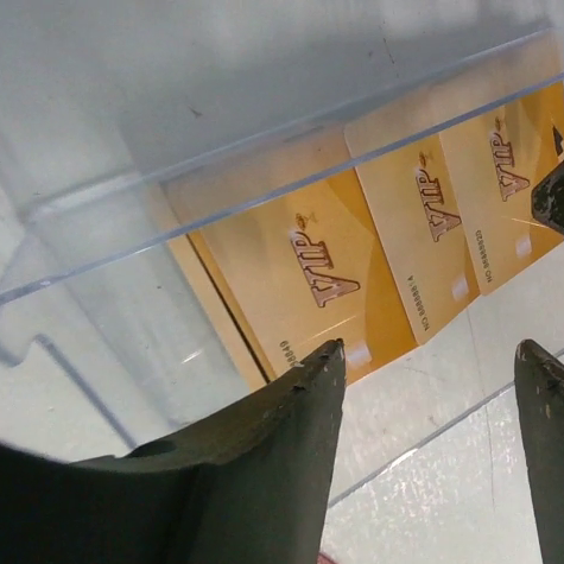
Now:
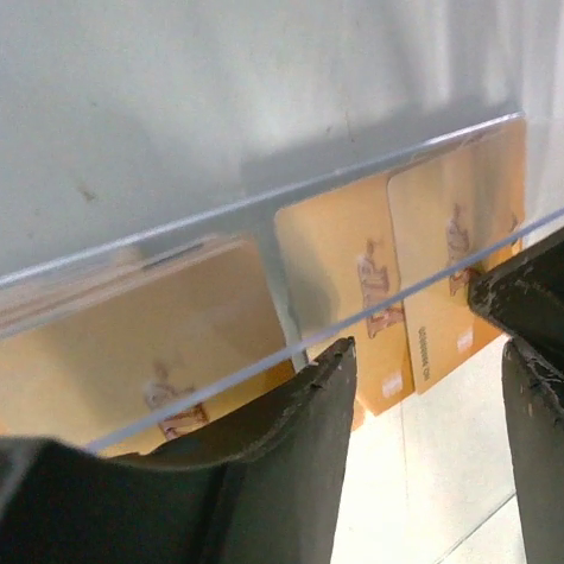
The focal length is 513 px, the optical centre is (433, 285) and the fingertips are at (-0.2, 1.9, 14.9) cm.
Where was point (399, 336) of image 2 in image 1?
[458, 239]
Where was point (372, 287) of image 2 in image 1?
[429, 195]
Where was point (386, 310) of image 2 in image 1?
[444, 216]
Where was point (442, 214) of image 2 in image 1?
[484, 126]
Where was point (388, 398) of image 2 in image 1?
[458, 301]
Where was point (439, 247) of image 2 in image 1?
[486, 158]
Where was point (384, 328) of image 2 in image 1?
[444, 232]
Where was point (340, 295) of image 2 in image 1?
[402, 202]
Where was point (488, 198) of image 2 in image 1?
[528, 110]
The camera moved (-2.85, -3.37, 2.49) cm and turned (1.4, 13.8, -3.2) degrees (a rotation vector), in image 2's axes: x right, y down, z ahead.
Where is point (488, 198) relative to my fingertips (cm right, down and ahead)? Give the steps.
In image 1: (528, 110)
Lens distortion: small
Without the rotation = (528, 110) rotated by (-1.4, -13.8, 3.2) degrees = (412, 129)
Disparity in x = 412 - 488 = -76 px
Pixels from centre = 412 - 433 = -21 px
Depth = (focal length * move right - pixels from centre * move ahead) / disparity = (513 * (-2.85) - (-21) * 2.49) / (-76) = (-1462.05 - (-52.29)) / (-76) = -1409.76 / (-76) = 18.5 cm
Right of the camera = (x - centre x) * depth / focal length = (488 - 433) * 18.5 / 513 = 2.0 cm
Down from the camera = (y - centre y) * depth / focal length = (198 - 285) * 18.5 / 513 = -3.1 cm
From the fingertips = (right, down, depth) - fingertips = (2.0, -3.1, 18.5) - (-0.2, 1.9, 14.9) = (2.2, -5.0, 3.6) cm
Is that point where the fingertips would close? no
